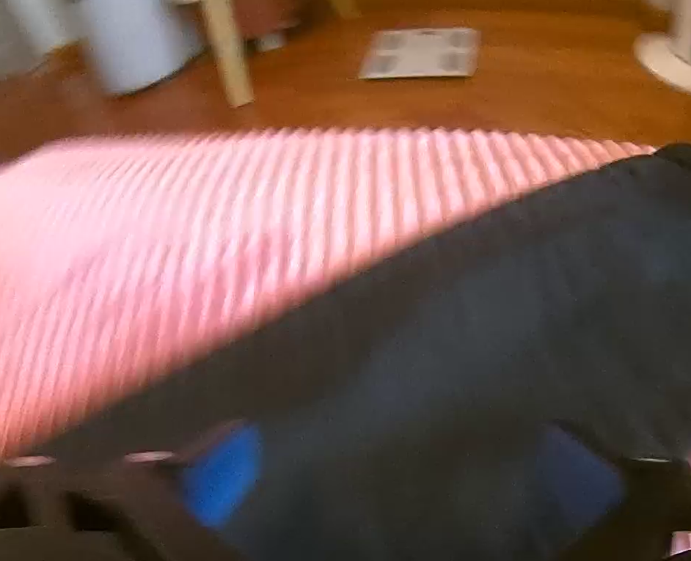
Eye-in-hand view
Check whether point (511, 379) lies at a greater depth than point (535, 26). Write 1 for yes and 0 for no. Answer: 0
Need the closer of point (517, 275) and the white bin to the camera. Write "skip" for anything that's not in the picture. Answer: Point (517, 275).
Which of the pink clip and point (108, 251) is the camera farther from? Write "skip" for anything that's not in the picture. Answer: skip
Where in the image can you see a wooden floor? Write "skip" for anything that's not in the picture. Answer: (468, 103)
